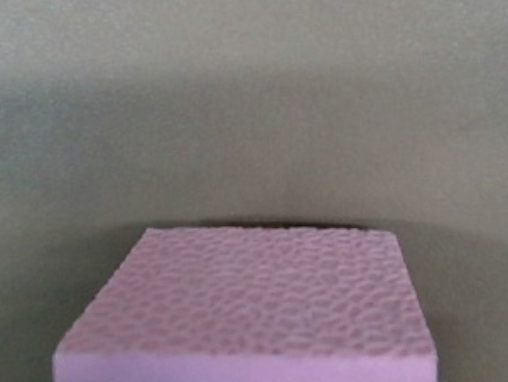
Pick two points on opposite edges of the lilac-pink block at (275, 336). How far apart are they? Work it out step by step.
True size ≈ 5.9 cm
Opposite edges: (62, 341), (430, 334)
Apparent size = √((430 - 62)² + (341 - 334)²) = 368 px
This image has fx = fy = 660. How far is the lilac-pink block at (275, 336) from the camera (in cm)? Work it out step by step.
Depth = focal length × true size / apparent size = 660 × 5.9 / 368 = 10.6 cm
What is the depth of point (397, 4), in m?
0.16
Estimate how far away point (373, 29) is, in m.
0.17
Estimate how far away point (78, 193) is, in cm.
17.4
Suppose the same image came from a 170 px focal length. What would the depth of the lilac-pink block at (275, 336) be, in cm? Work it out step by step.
Depth = focal length × true size / apparent size = 170 × 5.9 / 368 = 2.7 cm
